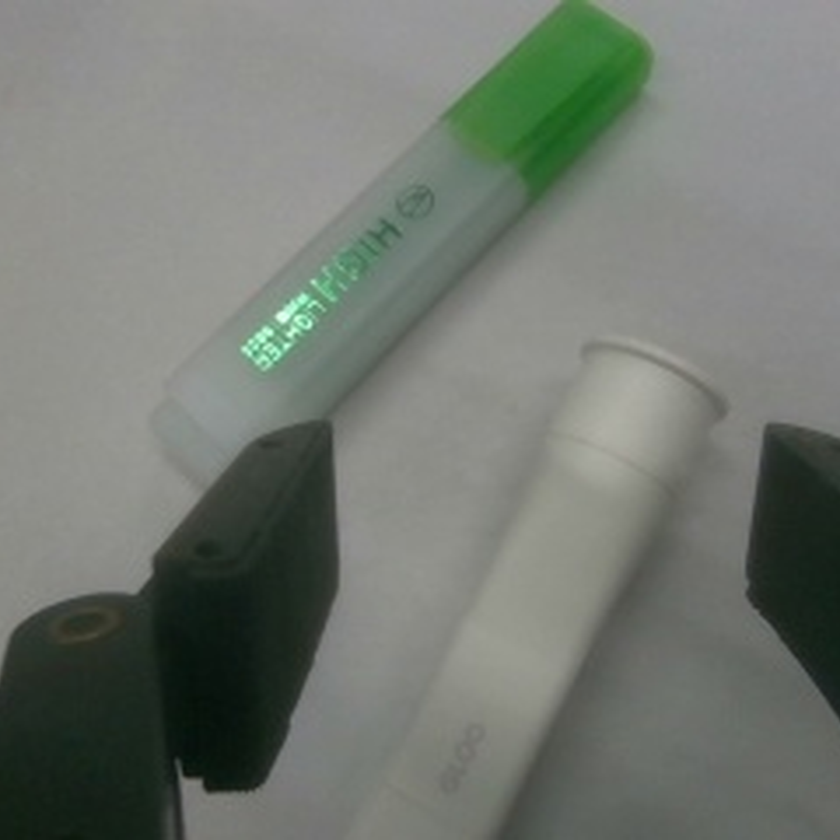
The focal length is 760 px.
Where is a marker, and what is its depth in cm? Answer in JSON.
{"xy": [320, 323], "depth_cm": 13.7}
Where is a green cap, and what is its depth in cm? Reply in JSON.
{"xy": [554, 92], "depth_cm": 14.5}
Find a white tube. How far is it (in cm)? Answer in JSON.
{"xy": [642, 411], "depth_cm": 11.7}
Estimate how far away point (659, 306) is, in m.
0.147
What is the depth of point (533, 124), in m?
0.144
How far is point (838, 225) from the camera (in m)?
0.148
